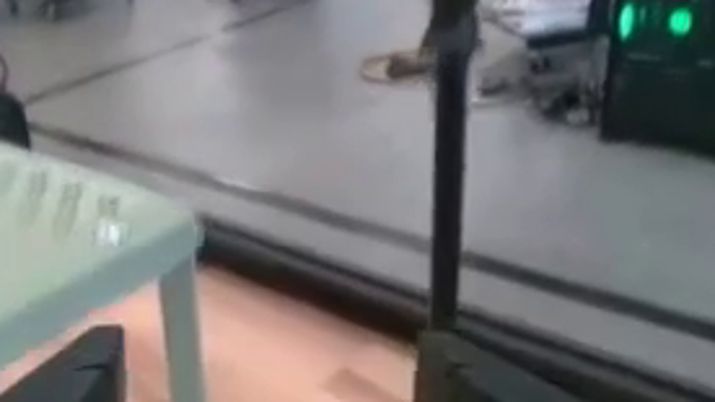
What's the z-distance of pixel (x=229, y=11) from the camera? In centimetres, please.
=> I'd estimate 470.7 centimetres.
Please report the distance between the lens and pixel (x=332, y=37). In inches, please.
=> Estimated at 163.9 inches.
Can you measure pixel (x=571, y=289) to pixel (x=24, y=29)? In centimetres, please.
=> The distance is about 364.9 centimetres.
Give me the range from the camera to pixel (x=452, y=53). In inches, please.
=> 6.0 inches from the camera.
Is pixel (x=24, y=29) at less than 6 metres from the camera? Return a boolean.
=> true
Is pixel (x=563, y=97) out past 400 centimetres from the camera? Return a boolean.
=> false
